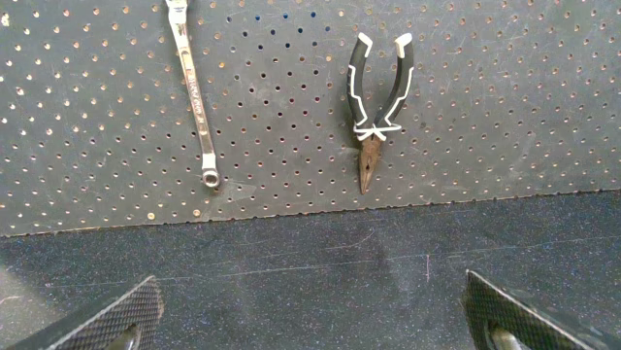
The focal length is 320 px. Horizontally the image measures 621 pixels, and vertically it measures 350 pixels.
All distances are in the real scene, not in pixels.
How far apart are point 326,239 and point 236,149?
0.136 m

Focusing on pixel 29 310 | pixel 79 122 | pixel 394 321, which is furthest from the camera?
pixel 79 122

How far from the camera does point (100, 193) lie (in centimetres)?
34.9

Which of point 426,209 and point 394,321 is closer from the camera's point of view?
point 394,321

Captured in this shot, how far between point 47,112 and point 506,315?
0.399m

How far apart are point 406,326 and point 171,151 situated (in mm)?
278

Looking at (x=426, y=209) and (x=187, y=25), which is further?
(x=426, y=209)

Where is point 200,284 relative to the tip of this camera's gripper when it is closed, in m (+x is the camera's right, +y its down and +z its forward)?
(-0.096, 0.064, 0.194)

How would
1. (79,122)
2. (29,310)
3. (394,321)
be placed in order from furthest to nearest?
1. (79,122)
2. (29,310)
3. (394,321)

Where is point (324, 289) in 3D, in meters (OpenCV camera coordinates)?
(0.018, 0.100, 0.279)

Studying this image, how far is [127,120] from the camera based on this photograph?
0.319 meters

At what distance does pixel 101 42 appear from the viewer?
0.291 meters

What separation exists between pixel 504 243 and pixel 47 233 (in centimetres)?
50.3

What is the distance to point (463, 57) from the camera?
1.020 feet

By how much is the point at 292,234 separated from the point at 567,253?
268 millimetres

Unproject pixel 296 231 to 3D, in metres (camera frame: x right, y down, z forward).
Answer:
(-0.008, 0.061, 0.346)

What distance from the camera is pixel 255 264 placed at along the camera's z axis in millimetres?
308

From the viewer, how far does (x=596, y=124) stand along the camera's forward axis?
34.3 cm

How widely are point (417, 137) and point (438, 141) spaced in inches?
0.94

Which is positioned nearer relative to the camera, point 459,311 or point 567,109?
point 459,311

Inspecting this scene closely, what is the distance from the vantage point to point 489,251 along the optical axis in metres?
0.305

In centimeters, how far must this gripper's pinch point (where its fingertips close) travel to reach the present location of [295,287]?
19.7

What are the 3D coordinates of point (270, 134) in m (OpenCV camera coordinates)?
(-0.035, -0.044, 0.333)

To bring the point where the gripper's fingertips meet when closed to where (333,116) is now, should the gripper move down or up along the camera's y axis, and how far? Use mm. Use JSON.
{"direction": "up", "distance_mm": 98}

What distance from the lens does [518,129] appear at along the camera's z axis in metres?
0.343

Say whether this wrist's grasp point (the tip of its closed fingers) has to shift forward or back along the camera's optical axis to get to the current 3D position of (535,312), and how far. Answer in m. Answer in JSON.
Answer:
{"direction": "back", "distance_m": 0.028}

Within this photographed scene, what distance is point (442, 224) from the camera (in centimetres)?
34.2
